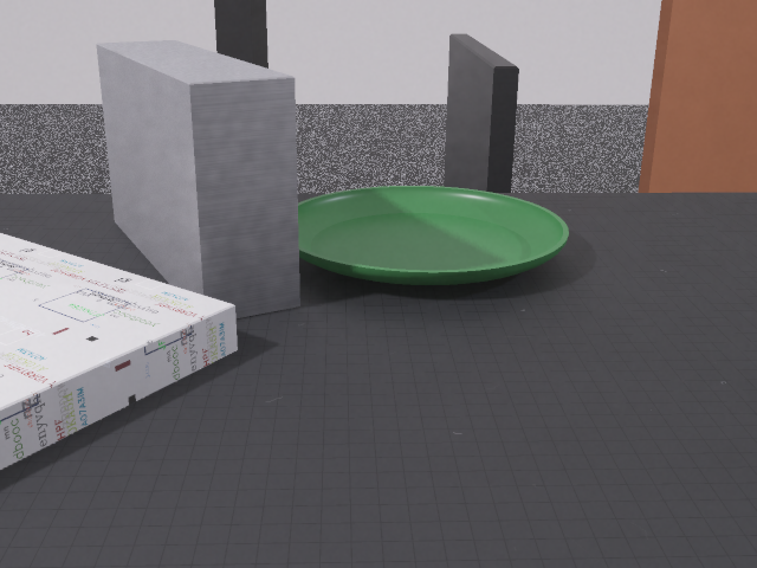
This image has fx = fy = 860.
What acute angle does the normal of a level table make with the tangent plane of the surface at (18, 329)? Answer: 90 degrees
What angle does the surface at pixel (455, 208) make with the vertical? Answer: 66 degrees
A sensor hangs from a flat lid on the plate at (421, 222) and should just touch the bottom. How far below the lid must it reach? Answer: 1.6cm
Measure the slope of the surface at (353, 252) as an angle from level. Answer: 0 degrees
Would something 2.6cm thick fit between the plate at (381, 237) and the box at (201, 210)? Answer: no
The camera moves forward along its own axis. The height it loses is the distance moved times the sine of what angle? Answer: 21 degrees
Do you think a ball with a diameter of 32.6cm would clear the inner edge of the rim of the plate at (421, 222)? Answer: no
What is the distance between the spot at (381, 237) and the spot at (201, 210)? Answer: 18.7cm
